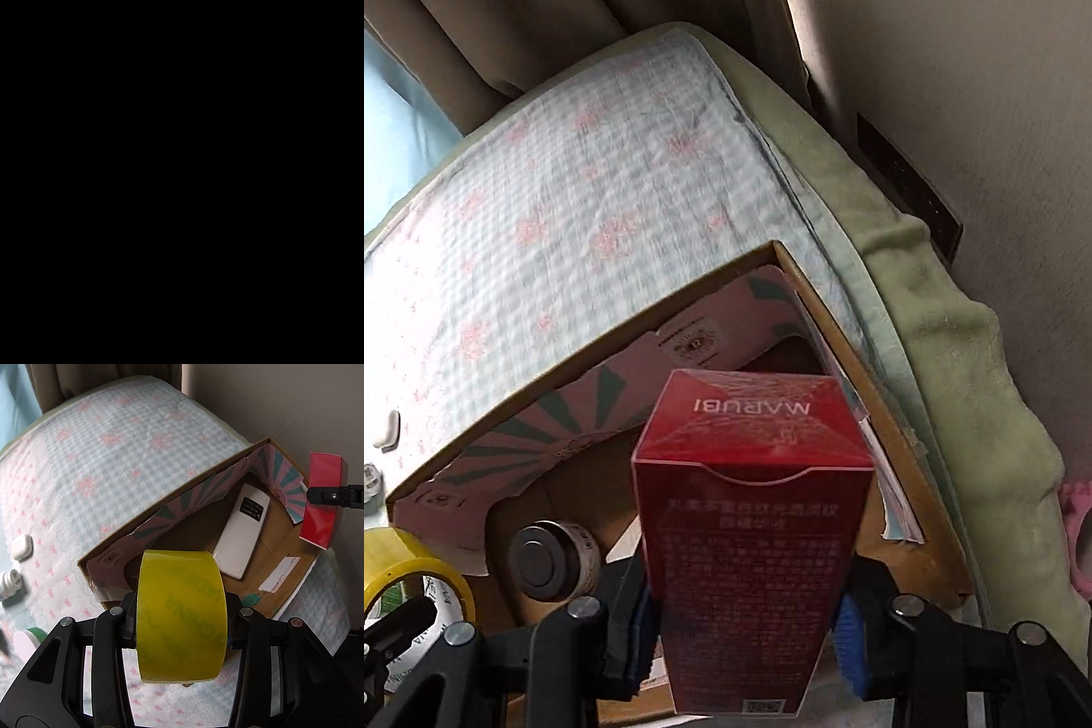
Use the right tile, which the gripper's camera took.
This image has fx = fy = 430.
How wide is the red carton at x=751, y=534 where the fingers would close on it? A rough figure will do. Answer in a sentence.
The red carton at x=751, y=534 is approximately 39 mm in width.
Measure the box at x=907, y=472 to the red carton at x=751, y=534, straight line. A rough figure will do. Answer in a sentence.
The box at x=907, y=472 and the red carton at x=751, y=534 sit about 98 mm from each other.
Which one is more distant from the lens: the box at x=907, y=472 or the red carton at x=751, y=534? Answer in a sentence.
Checking the box at x=907, y=472 against the red carton at x=751, y=534, the farther from the camera turns out to be the box.
